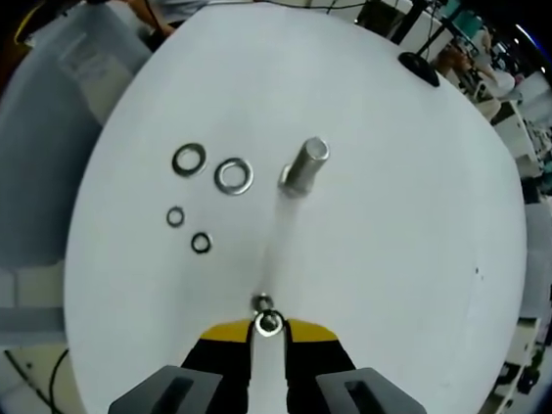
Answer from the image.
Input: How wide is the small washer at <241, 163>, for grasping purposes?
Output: Around 3.5 cm across.
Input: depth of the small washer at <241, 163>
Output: Roughly 18.4 cm from the viewpoint.
